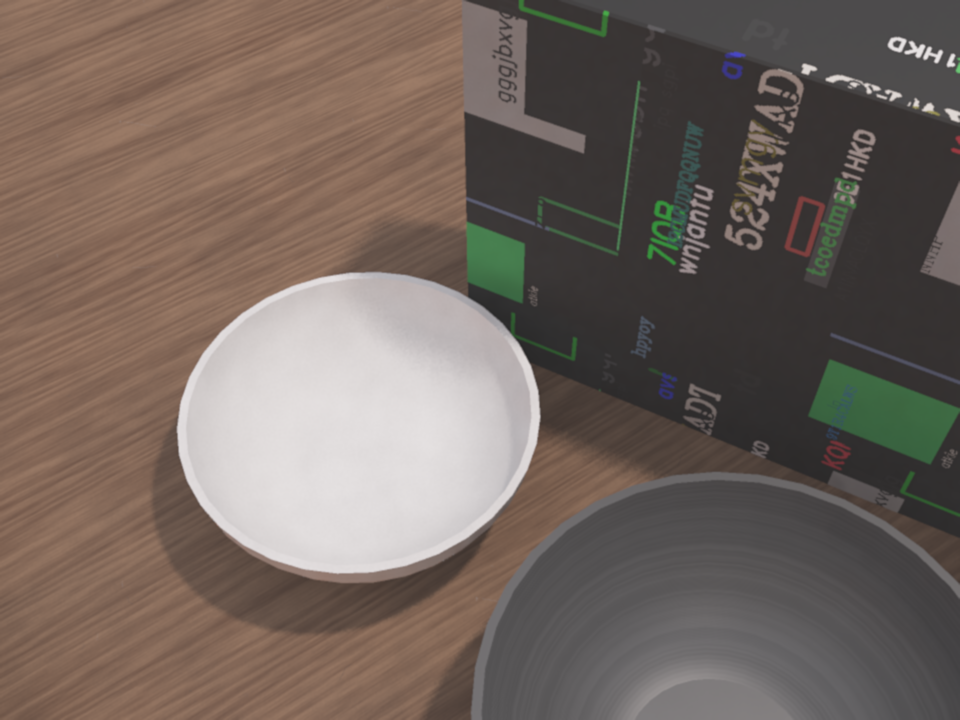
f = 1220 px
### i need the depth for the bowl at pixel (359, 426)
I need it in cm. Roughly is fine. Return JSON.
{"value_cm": 48}

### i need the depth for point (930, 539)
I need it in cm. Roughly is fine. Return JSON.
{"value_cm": 46}

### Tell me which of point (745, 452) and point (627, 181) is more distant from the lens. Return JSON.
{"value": "point (745, 452)"}

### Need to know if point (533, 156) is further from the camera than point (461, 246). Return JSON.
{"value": false}

